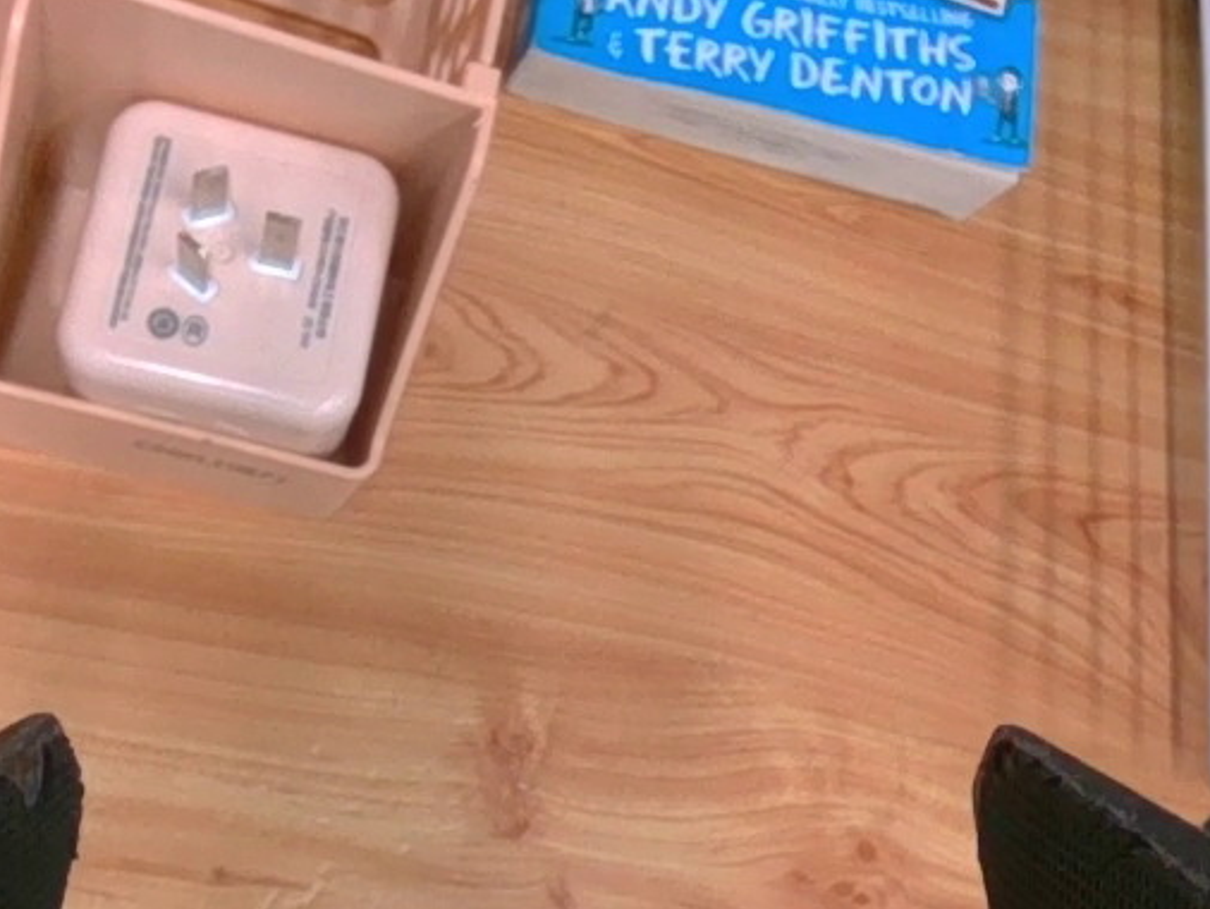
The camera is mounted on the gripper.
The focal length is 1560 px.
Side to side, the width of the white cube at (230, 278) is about 5.7cm.
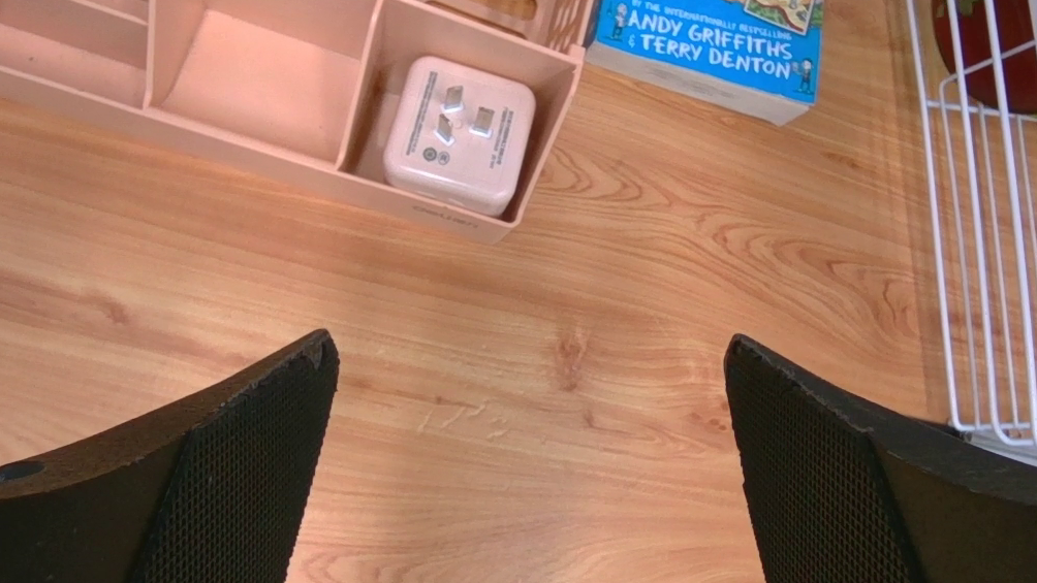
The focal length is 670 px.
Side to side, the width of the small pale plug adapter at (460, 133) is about 5.6cm.
